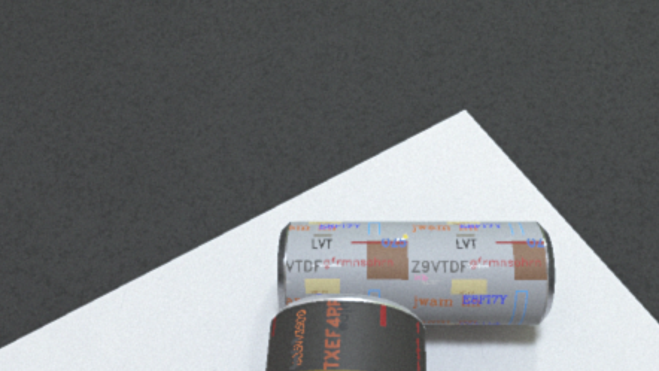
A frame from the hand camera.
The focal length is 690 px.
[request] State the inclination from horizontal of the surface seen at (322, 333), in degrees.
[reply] approx. 14°
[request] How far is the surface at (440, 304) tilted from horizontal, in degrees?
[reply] approx. 63°
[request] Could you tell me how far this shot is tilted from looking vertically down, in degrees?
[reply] approx. 34°
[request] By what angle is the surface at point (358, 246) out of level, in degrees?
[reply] approx. 2°
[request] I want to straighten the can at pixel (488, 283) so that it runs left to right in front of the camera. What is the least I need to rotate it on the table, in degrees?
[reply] approx. 2°
